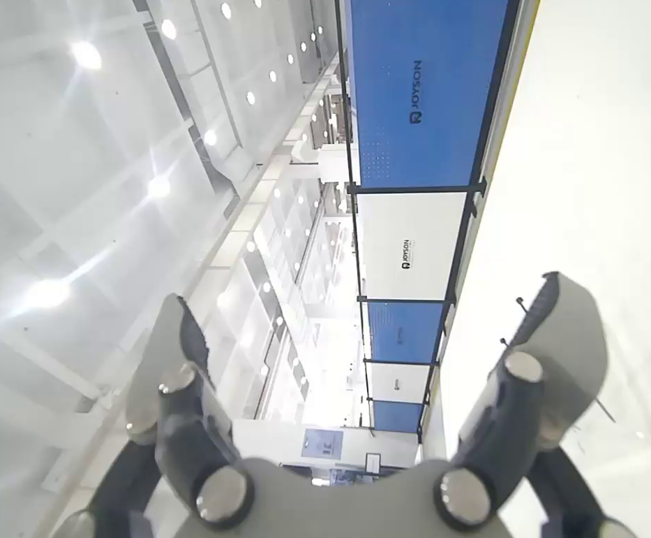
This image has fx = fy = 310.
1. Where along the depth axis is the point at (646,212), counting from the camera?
0.5 feet
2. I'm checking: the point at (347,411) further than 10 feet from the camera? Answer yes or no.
Yes
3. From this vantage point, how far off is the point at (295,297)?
18.1 feet
